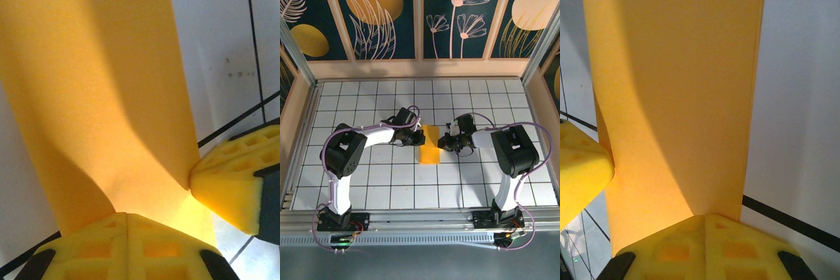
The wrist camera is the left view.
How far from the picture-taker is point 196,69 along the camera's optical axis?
13.7 cm

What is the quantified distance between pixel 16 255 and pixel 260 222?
0.110 m

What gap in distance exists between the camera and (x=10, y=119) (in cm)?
7.9

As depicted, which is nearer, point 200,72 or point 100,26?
point 100,26

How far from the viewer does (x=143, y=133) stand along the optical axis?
114 mm

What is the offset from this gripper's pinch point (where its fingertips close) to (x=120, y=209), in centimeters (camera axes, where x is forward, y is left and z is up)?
(1.5, 0.3, 0.2)

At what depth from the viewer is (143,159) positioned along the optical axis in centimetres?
11.5

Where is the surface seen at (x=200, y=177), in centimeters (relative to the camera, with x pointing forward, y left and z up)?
(13.1, -3.4, -2.1)

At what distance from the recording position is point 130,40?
106 mm

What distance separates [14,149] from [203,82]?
0.110m

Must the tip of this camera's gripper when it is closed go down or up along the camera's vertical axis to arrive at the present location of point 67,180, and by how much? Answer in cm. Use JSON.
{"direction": "up", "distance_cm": 1.9}

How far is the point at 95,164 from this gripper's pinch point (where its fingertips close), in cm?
2.8

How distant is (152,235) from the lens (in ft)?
0.238

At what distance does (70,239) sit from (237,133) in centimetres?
14.0

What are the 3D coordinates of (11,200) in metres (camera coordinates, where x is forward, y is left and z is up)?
(0.081, 0.047, -0.022)

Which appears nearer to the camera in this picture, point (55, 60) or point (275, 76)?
point (55, 60)

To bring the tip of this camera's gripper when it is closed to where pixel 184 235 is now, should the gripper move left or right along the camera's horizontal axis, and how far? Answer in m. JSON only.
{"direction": "right", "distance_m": 0.020}

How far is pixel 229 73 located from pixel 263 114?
57mm

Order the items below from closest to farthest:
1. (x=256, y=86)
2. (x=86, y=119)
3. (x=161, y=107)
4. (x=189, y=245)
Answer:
(x=189, y=245) → (x=86, y=119) → (x=161, y=107) → (x=256, y=86)

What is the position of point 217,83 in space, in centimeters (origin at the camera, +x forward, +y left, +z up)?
(15.1, -4.9, 3.6)

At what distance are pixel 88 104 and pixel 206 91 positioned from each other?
3.20 inches

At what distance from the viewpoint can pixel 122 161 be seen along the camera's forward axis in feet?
0.350

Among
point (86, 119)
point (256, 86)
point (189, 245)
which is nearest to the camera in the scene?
point (189, 245)

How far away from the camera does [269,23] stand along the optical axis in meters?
0.185

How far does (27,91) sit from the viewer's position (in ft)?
0.257
